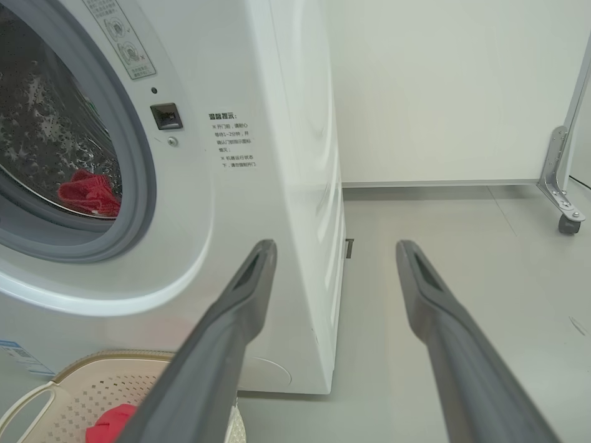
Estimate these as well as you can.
What distance is the spot at pixel <79, 390> from the camera at?
Answer:
Somewhere near 44.5 cm.
How far is the spot at pixel <545, 331> from me, looking through this camera?
Answer:
Somewhere near 50.0 cm.
Quick one: depth of the spot at pixel <400, 345>?
Answer:
Roughly 52.7 cm.
Which is nearest the camera out of the spot at pixel <136, 19> and the spot at pixel <533, 358>?
Answer:
Looks like the spot at pixel <136, 19>.
At what distance from the camera does the spot at pixel <2, 111> appear?
Answer:
Close to 49.3 cm.
Estimate, in the real 3D scene, the distance from the spot at pixel <136, 19> to the spot at pixel <545, 331>.
Answer:
Looks like 70.7 cm.
